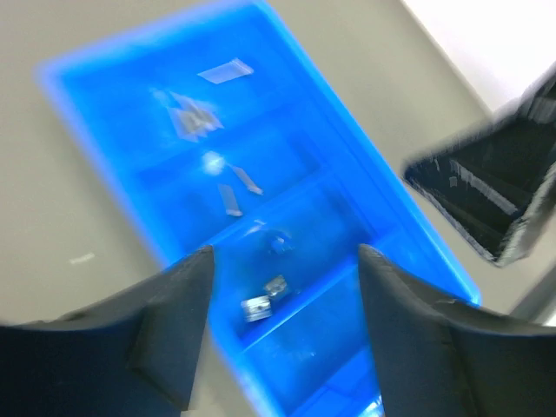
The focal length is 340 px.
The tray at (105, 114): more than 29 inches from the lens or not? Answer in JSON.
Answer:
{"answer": false}
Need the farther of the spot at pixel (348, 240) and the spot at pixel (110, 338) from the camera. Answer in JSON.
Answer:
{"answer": "spot at pixel (348, 240)"}
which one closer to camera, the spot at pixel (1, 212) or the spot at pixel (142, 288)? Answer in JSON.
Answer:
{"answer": "spot at pixel (142, 288)"}
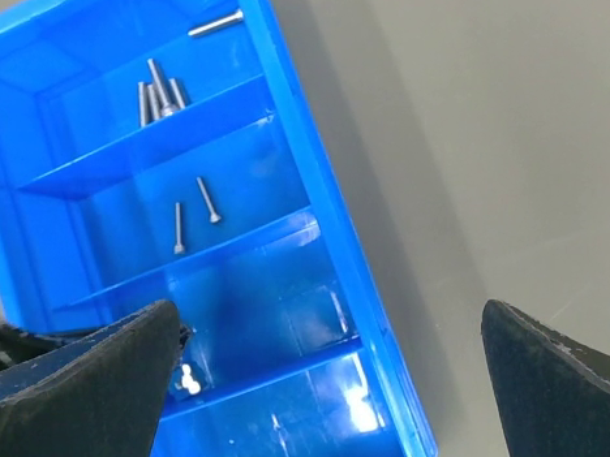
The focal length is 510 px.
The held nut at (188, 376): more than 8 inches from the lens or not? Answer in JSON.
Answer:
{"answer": true}
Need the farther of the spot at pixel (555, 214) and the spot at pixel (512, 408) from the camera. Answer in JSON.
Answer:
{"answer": "spot at pixel (555, 214)"}
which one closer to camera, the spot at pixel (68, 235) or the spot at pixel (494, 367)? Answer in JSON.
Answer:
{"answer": "spot at pixel (494, 367)"}
